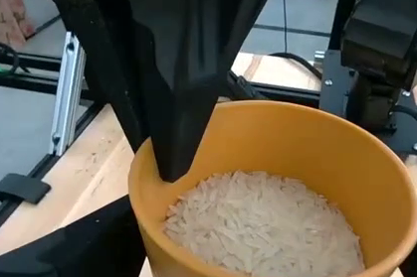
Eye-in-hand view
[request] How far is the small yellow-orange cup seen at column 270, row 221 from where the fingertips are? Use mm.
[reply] approximately 8 millimetres
